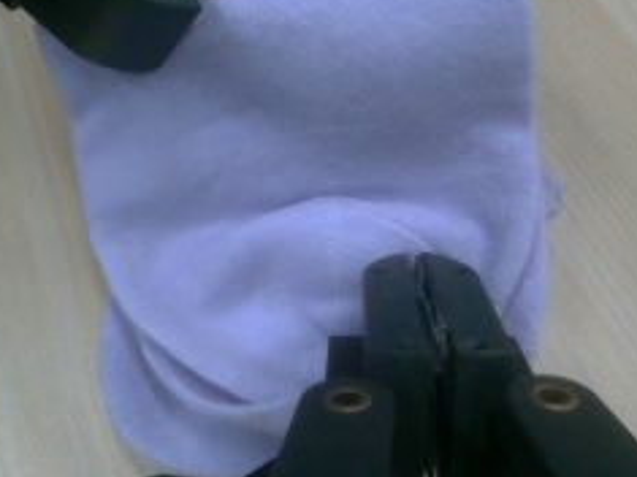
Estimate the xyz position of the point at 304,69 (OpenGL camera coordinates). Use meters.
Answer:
(-0.002, 0.027, -0.097)

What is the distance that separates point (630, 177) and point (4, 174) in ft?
0.489

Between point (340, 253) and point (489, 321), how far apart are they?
0.111ft

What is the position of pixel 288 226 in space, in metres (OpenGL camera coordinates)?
(-0.005, 0.002, -0.102)

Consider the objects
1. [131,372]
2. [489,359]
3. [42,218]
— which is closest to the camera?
[489,359]

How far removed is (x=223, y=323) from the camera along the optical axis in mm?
102

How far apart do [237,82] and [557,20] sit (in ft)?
0.327

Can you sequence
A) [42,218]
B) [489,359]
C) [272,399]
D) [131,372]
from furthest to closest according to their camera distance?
[42,218] > [131,372] > [272,399] > [489,359]

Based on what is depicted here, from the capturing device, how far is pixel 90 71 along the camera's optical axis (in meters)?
0.101

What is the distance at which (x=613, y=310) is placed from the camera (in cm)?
12.1

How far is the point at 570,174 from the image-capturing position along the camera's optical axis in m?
0.135

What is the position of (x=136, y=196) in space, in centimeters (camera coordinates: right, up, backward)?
(-3.1, 0.7, -10.5)

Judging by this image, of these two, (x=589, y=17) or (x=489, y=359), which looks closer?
(x=489, y=359)

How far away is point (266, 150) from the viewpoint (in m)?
0.109

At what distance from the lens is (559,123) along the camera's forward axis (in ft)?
0.460

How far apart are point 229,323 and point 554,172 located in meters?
0.083

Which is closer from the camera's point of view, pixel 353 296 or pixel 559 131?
pixel 353 296

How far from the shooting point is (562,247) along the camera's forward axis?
0.128m

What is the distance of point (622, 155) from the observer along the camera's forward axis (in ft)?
0.444

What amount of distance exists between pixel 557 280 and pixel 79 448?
105mm

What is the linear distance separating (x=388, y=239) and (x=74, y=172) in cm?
8.6

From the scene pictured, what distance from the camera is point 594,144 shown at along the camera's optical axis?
0.137 meters
